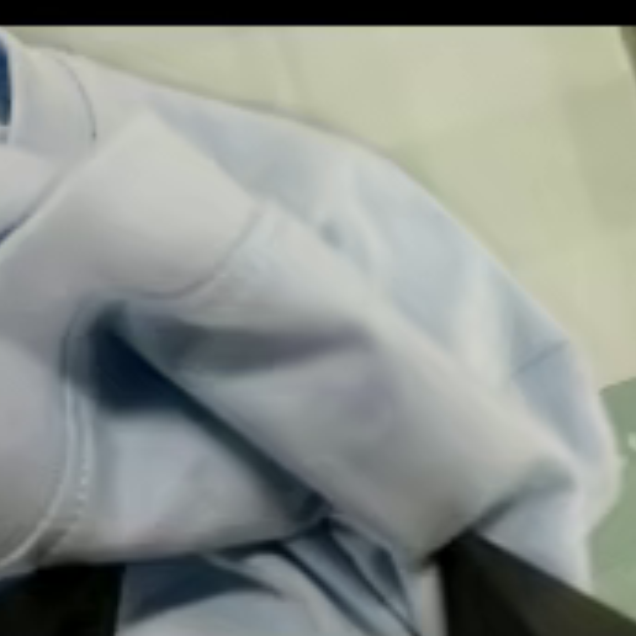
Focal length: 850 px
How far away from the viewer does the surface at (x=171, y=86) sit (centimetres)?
about 24.0 centimetres
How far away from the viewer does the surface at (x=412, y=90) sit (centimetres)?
about 25.0 centimetres
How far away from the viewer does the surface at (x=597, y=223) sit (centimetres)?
about 25.8 centimetres
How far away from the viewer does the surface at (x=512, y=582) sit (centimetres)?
about 15.7 centimetres
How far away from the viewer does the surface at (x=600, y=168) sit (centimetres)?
about 25.8 centimetres
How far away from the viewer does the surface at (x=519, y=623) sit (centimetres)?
about 14.8 centimetres
